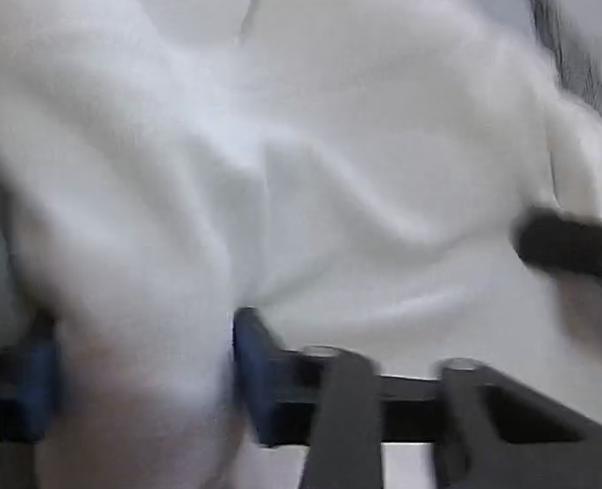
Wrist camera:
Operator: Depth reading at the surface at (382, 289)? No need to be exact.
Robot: 19cm.
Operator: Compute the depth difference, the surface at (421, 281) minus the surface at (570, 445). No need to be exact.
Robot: 12cm.
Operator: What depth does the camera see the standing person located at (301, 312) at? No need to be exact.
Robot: Not visible.
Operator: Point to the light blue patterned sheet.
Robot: Not in frame.
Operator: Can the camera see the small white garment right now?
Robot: Yes.
